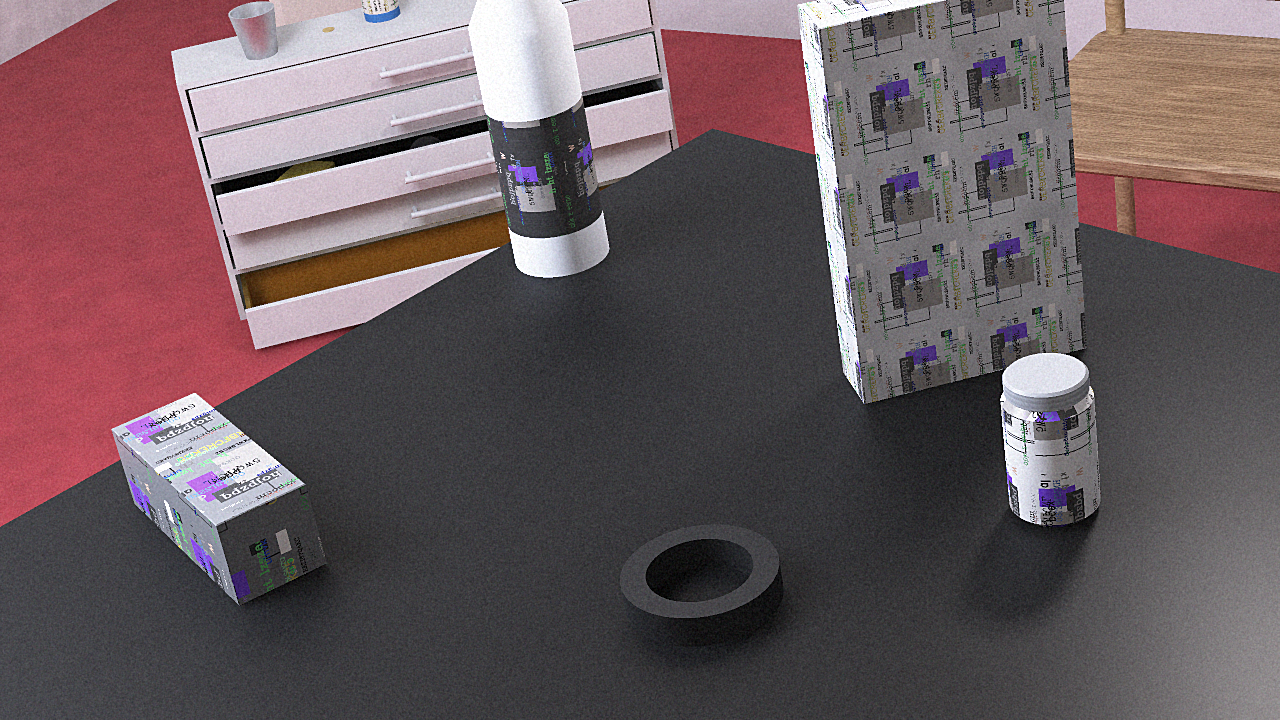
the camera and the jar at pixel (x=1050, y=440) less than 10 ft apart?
yep
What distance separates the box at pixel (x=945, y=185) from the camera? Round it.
roughly 6 ft
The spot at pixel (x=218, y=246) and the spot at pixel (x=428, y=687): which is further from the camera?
the spot at pixel (x=218, y=246)
